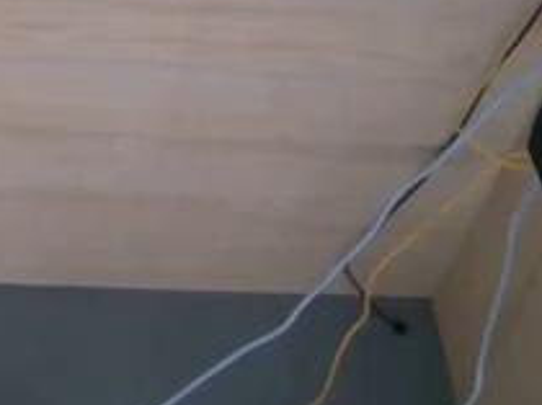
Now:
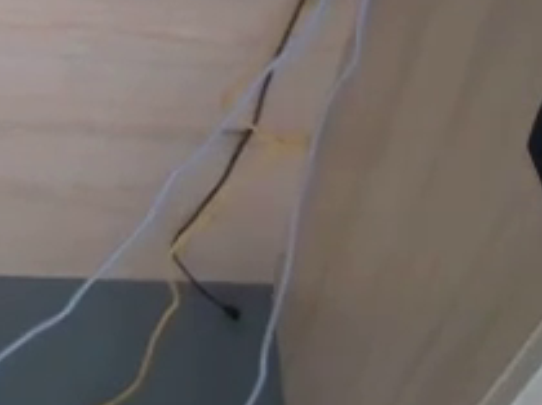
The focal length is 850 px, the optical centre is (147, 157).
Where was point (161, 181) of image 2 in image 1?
[347, 197]
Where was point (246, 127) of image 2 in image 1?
[445, 144]
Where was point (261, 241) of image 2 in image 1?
[433, 254]
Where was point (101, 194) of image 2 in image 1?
[285, 210]
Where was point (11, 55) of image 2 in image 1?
[229, 73]
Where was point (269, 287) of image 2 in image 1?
[432, 300]
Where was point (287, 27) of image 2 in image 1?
[510, 46]
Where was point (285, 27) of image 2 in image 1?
[507, 46]
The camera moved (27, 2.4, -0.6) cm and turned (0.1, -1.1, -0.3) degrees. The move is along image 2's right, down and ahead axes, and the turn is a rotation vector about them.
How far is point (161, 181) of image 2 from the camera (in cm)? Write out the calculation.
Match in image 1: (347, 197)
Lens distortion: small
Without the rotation = (347, 197) rotated by (-0.1, 1.1, 0.3) degrees = (364, 200)
Shift in x = 364 − 161 = 203 px
Pixels from centre = 364 − 147 = 217 px
Depth = (focal length × move right − pixels from centre × move ahead) ÷ shift = (850 × 27 − 217 × (-0.6)) ÷ 203 = (22950 − (-130.2)) ÷ 203 = 23080.2 ÷ 203 = 113.7 cm
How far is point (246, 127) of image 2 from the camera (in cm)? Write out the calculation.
Match in image 1: (445, 144)
Lens distortion: small
Without the rotation = (445, 144) rotated by (-0.1, 1.1, 0.3) degrees = (464, 147)
Shift in x = 464 − 246 = 218 px
Pixels from centre = 464 − 147 = 317 px
Depth = (focal length × move right − pixels from centre × move ahead) ÷ shift = (850 × 27 − 317 × (-0.6)) ÷ 218 = (22950 − (-190.2)) ÷ 218 = 23140.2 ÷ 218 = 106.1 cm
